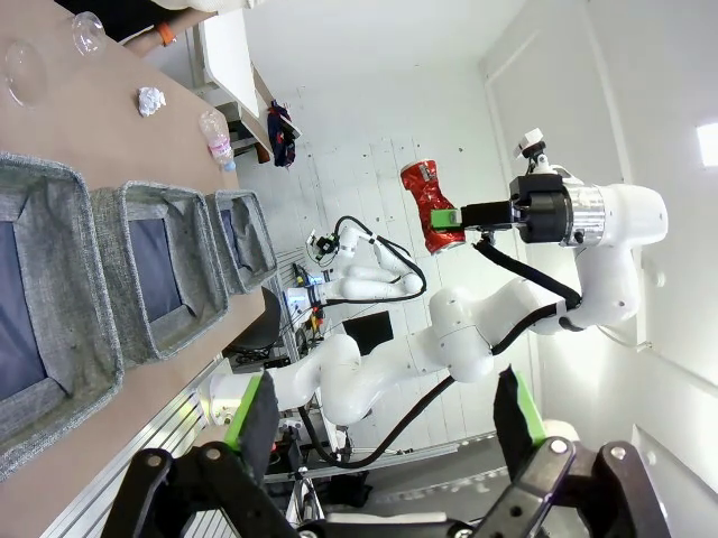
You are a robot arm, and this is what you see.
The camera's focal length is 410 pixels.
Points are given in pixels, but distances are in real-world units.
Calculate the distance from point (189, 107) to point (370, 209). Point (370, 209) lies at a distance from point (189, 107) of about 2.76 m.
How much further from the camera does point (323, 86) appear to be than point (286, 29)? Point (323, 86) is more remote from the camera than point (286, 29) by 0.93 m.
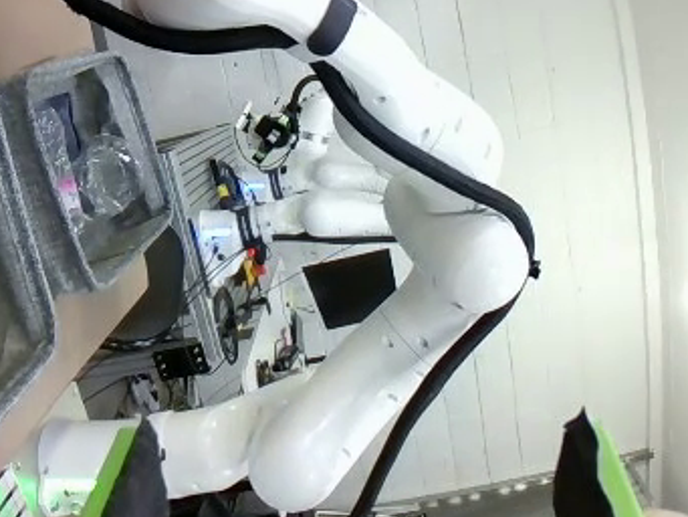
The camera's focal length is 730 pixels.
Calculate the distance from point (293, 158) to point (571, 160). Point (571, 160) lies at a distance from point (293, 158) of about 1.77 m.
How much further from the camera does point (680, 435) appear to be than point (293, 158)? Point (680, 435) is more remote from the camera than point (293, 158) by 1.22 m.
